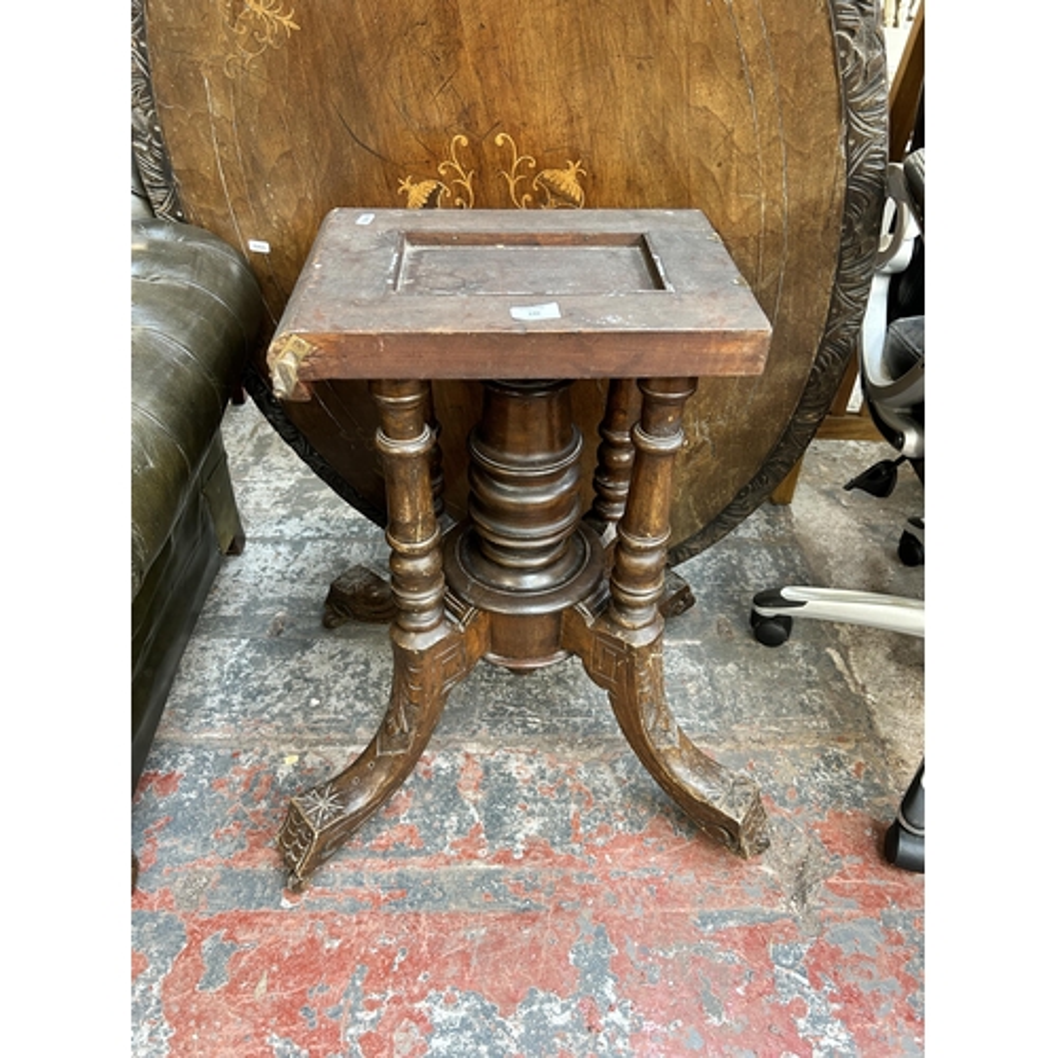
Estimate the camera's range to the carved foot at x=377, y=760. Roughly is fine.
5 ft from the camera.
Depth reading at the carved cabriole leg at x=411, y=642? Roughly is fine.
Maybe 5 ft.
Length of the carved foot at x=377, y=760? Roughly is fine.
close to 1 ft
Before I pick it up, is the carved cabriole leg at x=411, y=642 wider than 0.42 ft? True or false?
false
